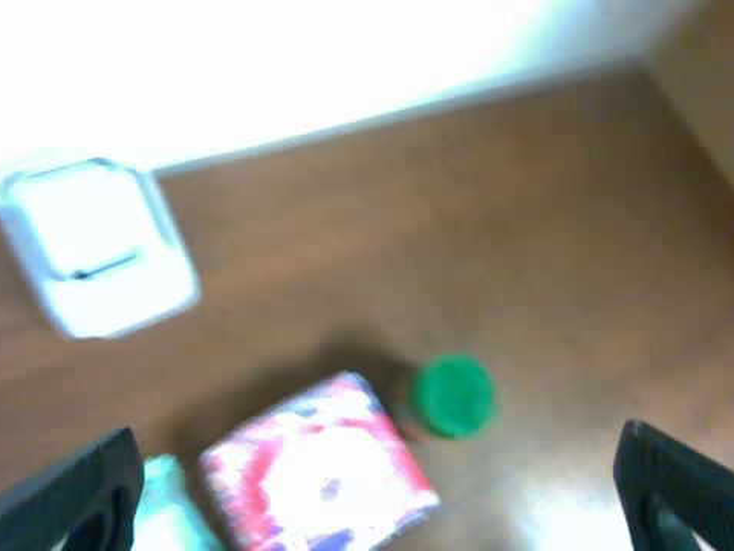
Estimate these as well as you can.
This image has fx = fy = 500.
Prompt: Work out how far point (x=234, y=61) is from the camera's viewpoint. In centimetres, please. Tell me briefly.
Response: Looks like 41.1cm.

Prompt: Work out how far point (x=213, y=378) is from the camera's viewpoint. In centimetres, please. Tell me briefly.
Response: Looks like 42.2cm.

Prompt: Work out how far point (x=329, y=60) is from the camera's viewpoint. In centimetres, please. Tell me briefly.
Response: Looks like 46.6cm.

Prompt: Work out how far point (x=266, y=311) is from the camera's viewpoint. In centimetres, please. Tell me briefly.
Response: Looks like 45.7cm.

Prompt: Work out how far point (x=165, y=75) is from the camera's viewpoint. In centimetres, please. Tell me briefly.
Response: Looks like 39.1cm.

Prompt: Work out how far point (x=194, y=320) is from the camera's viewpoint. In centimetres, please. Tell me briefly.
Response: Looks like 43.6cm.

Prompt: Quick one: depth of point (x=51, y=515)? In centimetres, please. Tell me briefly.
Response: Point (x=51, y=515) sits about 7.3cm away.

